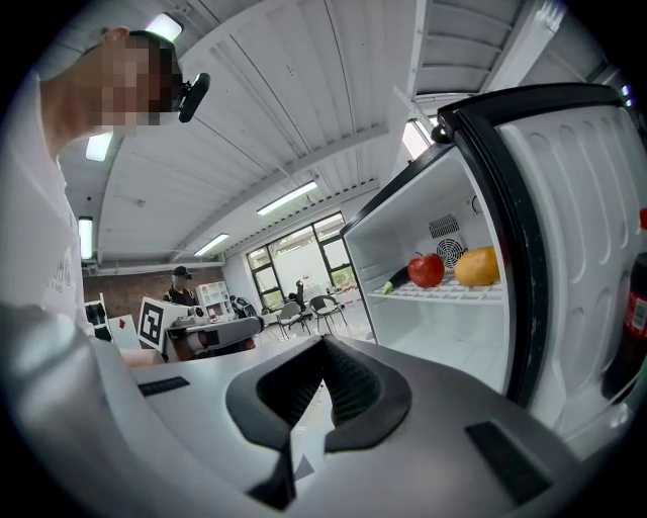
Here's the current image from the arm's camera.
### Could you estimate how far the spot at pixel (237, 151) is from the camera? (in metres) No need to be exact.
Estimated at 1.54 metres.

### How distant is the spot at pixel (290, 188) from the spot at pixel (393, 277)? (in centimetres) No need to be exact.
approx 286 centimetres

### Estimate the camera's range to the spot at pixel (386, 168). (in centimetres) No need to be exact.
It's 289 centimetres away.

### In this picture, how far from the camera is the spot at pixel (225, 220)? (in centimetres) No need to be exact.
About 272 centimetres from the camera.

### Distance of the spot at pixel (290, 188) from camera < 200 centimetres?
No.

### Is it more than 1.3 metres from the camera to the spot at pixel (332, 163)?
Yes.

